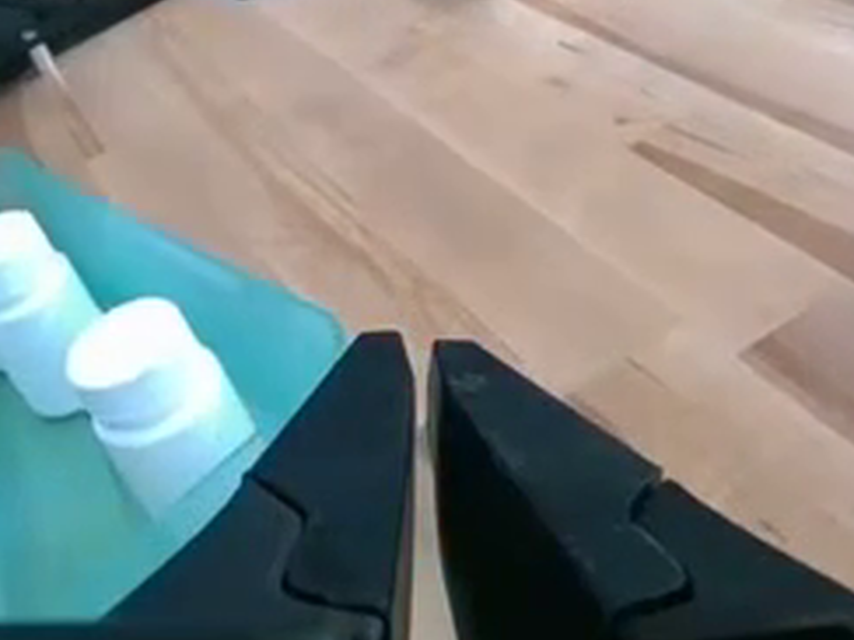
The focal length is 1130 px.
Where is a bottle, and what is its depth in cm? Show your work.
Pixel: (145, 372)
Edge pixels: (99, 432), (217, 364)
Size in the image = sqrt((217 - 99)^2 + (432 - 364)^2) = 136 px
Real size: about 3.8 cm
Distance = focal length * real size / size in the image = 1130 * 3.8 / 136 = 31.6 cm
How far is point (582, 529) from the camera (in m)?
0.067
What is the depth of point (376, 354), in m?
0.099
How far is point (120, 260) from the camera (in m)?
0.387
